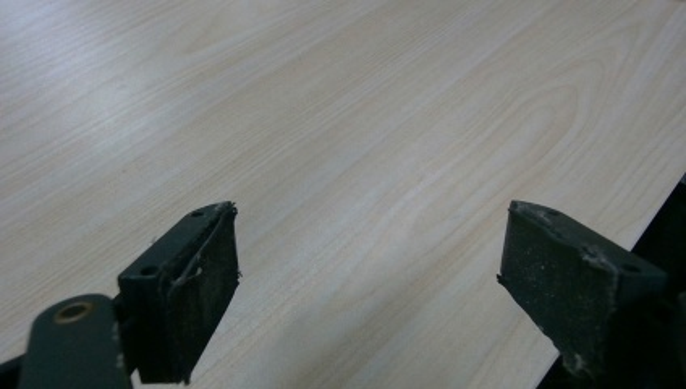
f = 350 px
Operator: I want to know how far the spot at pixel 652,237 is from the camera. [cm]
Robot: Its depth is about 14.6 cm.
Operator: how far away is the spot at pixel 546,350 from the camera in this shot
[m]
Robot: I'd say 0.125 m.
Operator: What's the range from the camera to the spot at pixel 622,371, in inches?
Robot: Depth: 2.4 in.
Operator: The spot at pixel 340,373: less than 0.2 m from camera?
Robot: Yes.
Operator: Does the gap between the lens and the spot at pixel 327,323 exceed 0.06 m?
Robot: Yes.
